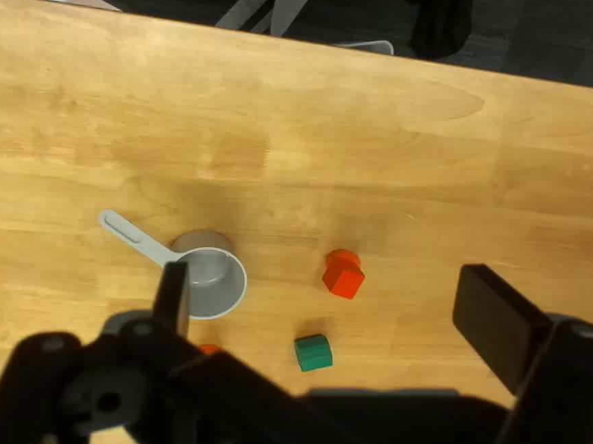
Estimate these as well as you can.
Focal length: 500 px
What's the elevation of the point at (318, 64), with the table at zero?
0.0 centimetres

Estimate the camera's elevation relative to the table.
49.8 centimetres

